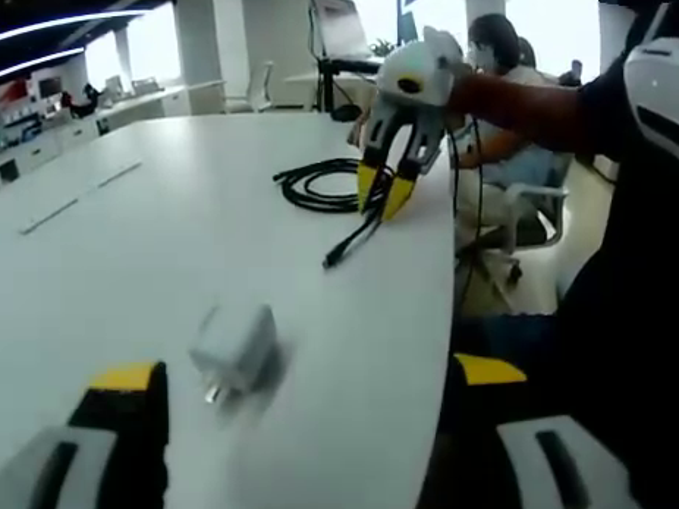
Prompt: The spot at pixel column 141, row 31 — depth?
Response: Estimated at 3826 mm.

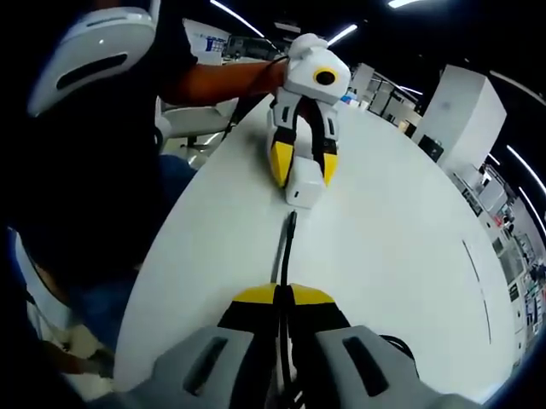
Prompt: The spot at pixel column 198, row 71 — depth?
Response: Estimated at 242 mm.

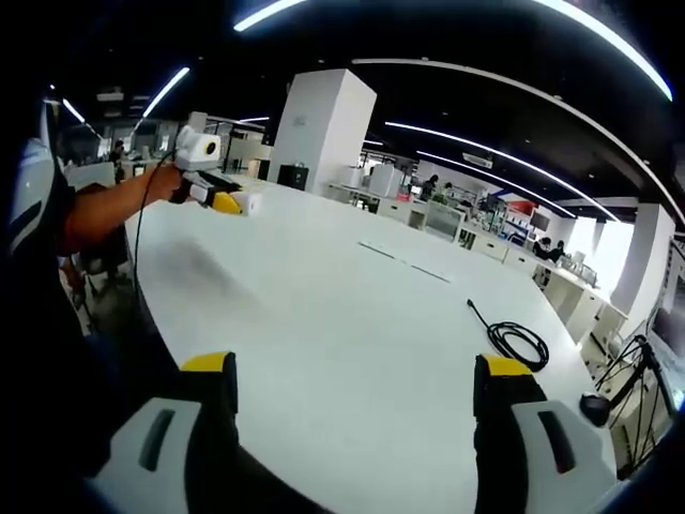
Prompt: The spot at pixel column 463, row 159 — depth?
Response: Estimated at 5163 mm.

